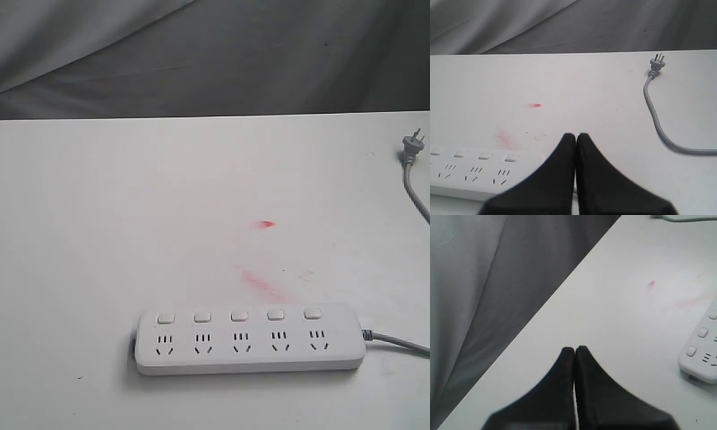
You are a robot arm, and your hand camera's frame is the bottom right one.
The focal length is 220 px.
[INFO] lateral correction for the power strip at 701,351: Right.
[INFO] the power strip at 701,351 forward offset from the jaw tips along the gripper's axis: 0.24 m.
